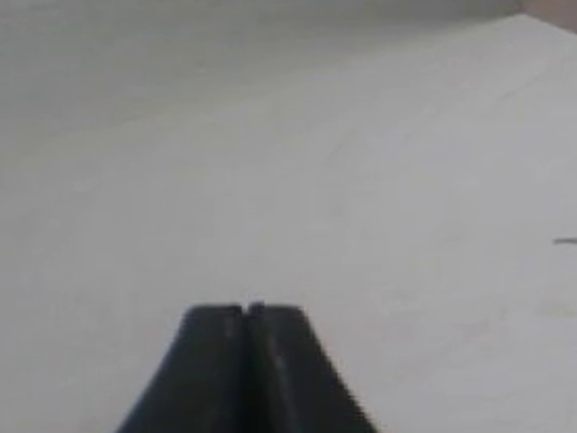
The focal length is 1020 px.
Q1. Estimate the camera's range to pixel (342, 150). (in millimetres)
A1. 278

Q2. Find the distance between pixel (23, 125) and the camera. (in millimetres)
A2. 270

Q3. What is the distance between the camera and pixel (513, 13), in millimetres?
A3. 270

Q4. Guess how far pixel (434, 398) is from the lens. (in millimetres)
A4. 302

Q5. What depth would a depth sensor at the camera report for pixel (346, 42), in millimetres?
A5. 269

